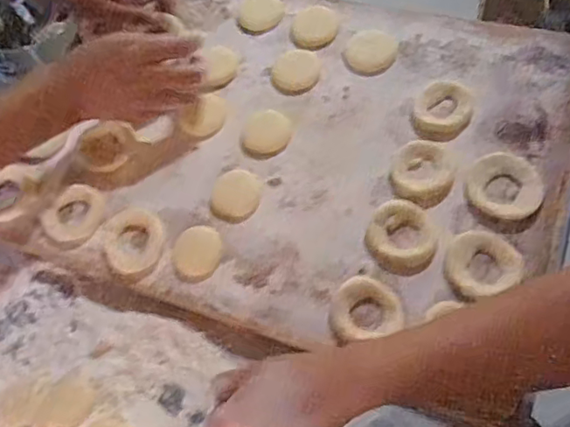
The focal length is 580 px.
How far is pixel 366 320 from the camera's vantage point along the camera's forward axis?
20.92 inches

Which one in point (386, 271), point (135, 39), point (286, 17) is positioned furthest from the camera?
point (286, 17)

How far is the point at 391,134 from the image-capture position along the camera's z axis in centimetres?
62.9

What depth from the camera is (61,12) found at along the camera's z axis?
698 mm

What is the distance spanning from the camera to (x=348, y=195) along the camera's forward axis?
0.592 meters

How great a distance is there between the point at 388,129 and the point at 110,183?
0.312 metres

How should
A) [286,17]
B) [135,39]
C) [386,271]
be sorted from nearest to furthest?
[386,271] → [135,39] → [286,17]

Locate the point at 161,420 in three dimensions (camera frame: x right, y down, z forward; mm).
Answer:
(-114, 191, 536)

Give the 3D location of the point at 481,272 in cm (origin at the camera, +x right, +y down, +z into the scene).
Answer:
(18.1, 5.4, 53.4)

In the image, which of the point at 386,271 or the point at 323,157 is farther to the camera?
the point at 323,157

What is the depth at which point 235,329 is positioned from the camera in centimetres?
54.7

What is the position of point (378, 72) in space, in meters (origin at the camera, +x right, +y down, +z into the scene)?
(0.109, -0.163, 0.671)

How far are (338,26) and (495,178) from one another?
0.883ft

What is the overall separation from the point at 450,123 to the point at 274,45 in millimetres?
232

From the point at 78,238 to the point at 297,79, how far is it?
0.984ft

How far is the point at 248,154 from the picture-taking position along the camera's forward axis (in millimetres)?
631

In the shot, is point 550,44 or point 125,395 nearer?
point 125,395

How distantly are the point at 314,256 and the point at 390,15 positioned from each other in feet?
1.083

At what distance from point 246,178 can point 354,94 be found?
0.161m

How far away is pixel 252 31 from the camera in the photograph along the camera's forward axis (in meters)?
0.718

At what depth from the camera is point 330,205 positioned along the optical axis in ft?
1.933

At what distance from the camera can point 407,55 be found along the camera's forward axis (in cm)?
67.6

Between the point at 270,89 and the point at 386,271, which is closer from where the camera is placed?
the point at 386,271
